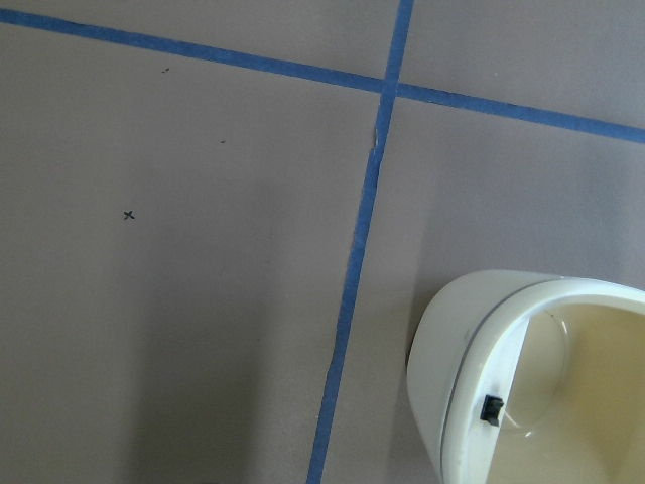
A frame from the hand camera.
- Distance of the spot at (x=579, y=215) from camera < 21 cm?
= No
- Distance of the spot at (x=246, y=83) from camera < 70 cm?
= Yes
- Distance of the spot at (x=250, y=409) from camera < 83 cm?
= Yes
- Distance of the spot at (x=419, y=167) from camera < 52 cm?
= Yes
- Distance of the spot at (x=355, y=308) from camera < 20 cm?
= No
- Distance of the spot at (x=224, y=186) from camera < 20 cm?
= No
